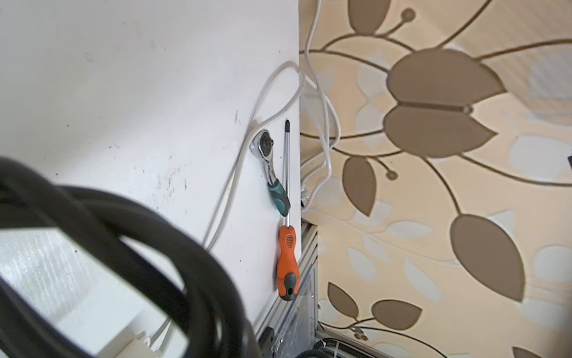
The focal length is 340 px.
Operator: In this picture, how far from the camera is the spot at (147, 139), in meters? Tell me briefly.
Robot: About 0.239m from the camera.
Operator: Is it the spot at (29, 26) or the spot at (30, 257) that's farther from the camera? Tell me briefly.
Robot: The spot at (30, 257), it's more distant.
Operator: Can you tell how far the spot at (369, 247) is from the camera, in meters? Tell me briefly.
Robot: Estimated at 0.681m.
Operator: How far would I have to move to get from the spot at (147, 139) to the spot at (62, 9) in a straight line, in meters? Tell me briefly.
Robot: That's roughly 0.100m.
